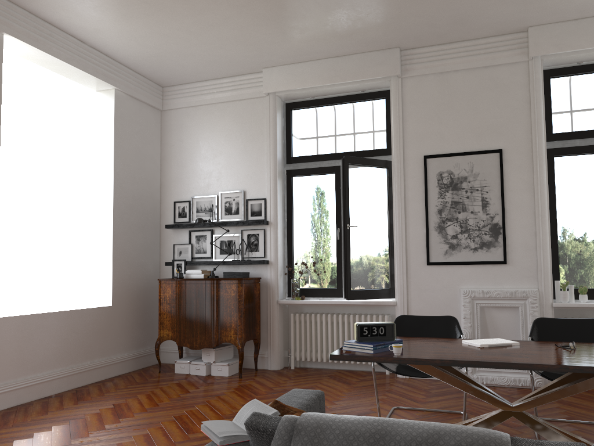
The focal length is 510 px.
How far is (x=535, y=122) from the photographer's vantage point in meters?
5.80

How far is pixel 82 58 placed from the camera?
6.02 metres

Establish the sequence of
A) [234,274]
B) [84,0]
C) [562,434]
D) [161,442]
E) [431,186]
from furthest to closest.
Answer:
[234,274] → [431,186] → [84,0] → [161,442] → [562,434]

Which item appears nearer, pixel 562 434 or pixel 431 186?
pixel 562 434

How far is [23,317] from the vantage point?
17.0 feet

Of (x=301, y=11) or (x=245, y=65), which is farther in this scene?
(x=245, y=65)

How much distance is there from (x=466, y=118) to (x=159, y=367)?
200 inches

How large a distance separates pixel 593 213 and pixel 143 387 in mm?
5454

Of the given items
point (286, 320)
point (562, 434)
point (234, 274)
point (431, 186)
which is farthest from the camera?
point (286, 320)

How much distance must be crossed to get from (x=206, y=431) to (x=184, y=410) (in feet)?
9.75

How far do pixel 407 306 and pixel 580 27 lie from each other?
11.9 feet

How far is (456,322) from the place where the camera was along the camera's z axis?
460 centimetres

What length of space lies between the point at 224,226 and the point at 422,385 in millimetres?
3257

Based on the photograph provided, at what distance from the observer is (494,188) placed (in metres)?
5.93

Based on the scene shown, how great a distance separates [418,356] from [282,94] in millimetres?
4654

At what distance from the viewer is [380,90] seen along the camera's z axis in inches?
265

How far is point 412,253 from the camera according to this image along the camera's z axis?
6213mm

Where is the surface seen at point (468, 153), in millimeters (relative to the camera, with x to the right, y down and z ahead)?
(2018, -945, 6036)

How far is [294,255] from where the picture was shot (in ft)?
23.0

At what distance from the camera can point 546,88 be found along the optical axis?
19.9ft

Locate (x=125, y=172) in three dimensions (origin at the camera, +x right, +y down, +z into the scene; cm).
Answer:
(-225, -81, 676)

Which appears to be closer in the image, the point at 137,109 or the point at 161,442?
the point at 161,442

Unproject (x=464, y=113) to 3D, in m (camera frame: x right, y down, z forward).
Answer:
(1.99, -1.43, 6.10)
